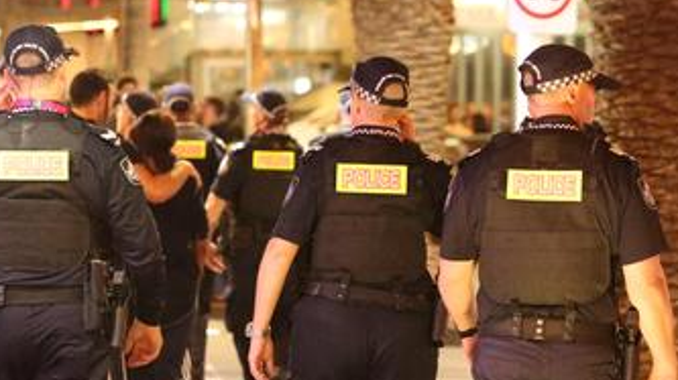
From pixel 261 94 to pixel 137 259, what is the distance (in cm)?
695

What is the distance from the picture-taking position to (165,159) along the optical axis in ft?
41.7

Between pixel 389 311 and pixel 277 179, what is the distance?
19.7 ft

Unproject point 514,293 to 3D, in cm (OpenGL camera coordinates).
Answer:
(54, -32, -793)

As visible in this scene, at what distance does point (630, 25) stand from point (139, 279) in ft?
21.0

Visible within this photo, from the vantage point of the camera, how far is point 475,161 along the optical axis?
812cm

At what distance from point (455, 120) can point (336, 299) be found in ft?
94.0

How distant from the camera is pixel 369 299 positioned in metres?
8.82

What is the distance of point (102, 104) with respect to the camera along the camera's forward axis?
39.9 ft

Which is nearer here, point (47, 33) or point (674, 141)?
point (47, 33)

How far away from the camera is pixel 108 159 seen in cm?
856

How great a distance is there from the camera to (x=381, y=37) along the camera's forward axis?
73.8 feet

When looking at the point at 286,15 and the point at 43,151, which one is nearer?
the point at 43,151

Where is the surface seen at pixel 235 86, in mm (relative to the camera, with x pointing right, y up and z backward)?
(-2439, 2438, -60732)

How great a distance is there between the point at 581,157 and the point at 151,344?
182 cm

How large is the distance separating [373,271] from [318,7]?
5477 cm

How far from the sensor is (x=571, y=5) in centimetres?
1698

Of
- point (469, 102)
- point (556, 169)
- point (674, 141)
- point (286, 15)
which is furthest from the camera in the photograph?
point (286, 15)

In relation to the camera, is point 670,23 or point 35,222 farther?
point 670,23

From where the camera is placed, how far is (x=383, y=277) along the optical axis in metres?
8.83

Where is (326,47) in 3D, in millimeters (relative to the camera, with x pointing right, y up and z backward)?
(-299, 3479, -63184)

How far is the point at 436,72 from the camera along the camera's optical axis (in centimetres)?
2255

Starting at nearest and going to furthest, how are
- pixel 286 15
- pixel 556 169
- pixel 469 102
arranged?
pixel 556 169
pixel 469 102
pixel 286 15
